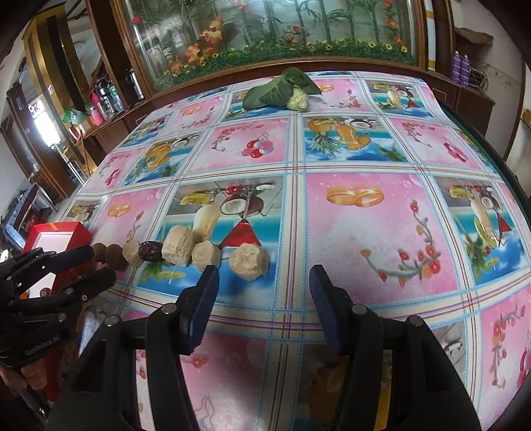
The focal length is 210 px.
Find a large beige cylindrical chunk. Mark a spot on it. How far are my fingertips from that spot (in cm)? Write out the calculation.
Where the fingertips would meet: at (264, 275), depth ≈ 12.9 cm
Large beige cylindrical chunk: at (248, 261), depth ≈ 12.9 cm
Ahead = object depth - fingertip depth = 12.9 - 12.9 = 0.0 cm
Right of the fingertips ≈ -1.1 cm
Down from the fingertips ≈ -0.9 cm
Distance = sqrt(ahead^2 + right^2 + down^2) = sqrt(0.0^2 + (-1.1)^2 + (-0.9)^2) = 1.4 cm
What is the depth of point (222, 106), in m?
0.38
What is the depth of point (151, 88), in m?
1.04
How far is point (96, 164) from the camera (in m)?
1.47
